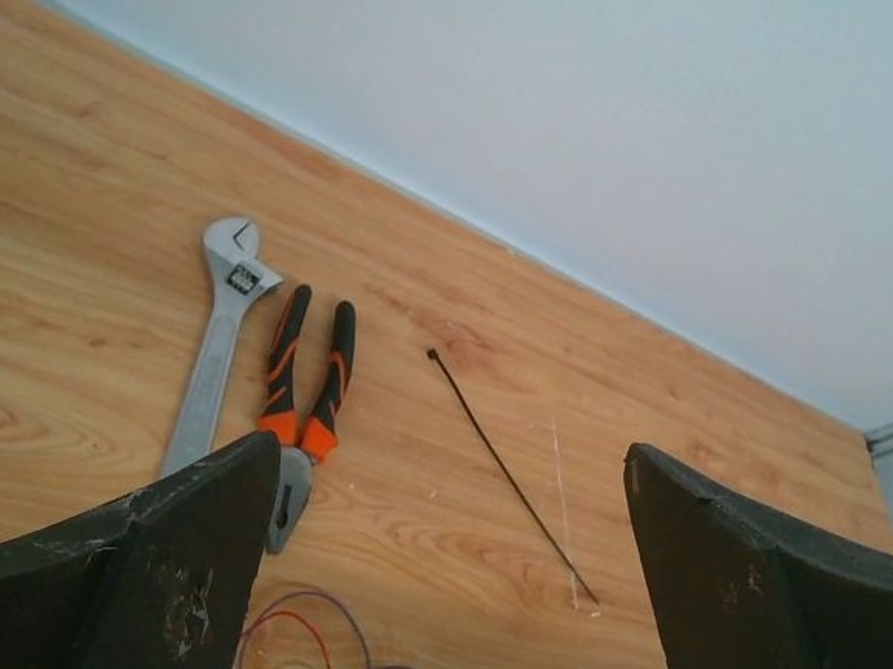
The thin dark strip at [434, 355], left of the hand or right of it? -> left
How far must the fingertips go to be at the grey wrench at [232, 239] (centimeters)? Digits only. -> 36.0
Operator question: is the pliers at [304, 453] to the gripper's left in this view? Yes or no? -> yes
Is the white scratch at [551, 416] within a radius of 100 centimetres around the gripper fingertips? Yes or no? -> yes
